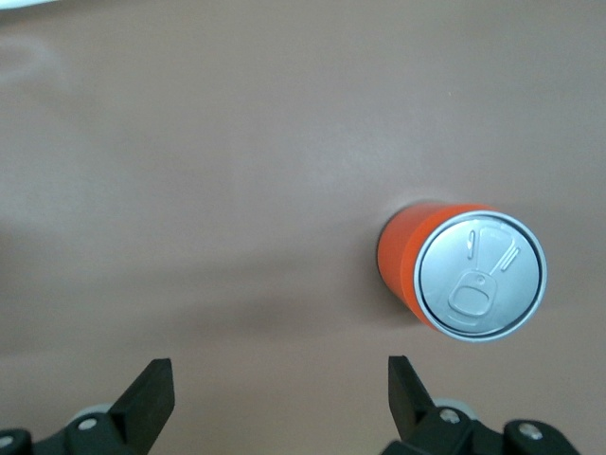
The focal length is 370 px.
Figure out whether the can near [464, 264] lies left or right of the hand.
Right
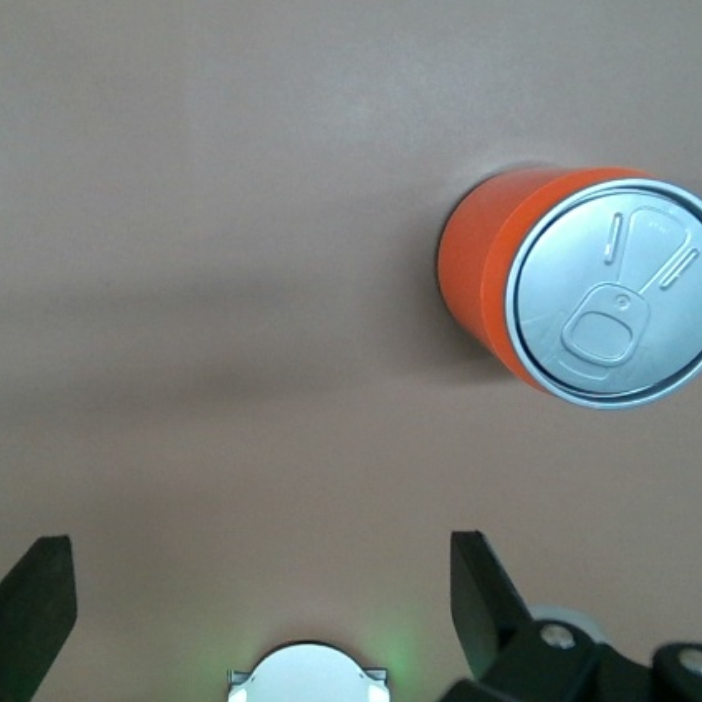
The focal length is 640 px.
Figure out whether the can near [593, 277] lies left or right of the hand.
Right
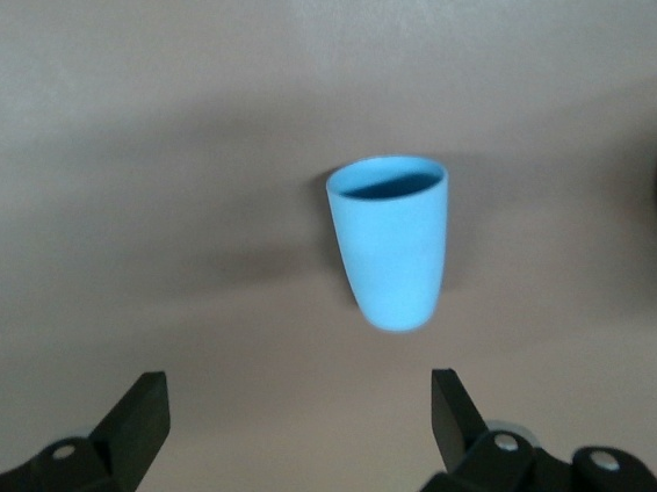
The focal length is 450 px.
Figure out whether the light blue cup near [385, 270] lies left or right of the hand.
Right
